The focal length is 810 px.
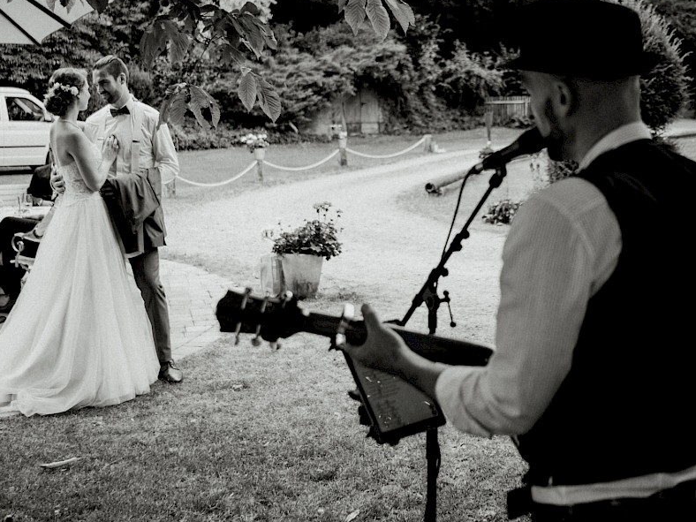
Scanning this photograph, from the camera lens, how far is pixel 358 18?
10.2 feet

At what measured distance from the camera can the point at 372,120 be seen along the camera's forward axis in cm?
3393

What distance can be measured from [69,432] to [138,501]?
1166mm

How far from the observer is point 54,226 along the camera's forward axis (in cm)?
556

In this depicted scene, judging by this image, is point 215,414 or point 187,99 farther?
point 215,414

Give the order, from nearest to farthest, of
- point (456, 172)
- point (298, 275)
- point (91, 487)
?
point (91, 487)
point (298, 275)
point (456, 172)

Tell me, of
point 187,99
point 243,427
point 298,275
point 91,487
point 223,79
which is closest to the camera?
point 187,99

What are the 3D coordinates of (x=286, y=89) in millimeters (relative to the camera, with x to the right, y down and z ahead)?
(-2323, -6489, 30759)

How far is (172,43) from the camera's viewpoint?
335 centimetres

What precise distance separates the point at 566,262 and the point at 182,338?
6170mm

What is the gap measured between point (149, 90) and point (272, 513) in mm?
25281

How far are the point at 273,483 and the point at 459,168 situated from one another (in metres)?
18.1

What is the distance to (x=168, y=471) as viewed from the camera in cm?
439

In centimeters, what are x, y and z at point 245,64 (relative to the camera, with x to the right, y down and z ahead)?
(-46, -87, 361)

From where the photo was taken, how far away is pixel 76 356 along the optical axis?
545 cm

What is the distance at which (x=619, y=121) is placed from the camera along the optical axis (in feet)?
5.17

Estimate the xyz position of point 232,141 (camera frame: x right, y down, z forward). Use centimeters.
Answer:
(-418, -433, 2947)

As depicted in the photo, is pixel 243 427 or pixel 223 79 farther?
pixel 223 79

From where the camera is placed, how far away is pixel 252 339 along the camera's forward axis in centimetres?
206

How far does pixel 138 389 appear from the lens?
18.4 feet

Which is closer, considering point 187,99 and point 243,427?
point 187,99

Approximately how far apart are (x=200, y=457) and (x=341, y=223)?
9.81 metres

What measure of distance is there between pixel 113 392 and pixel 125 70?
2.30 metres
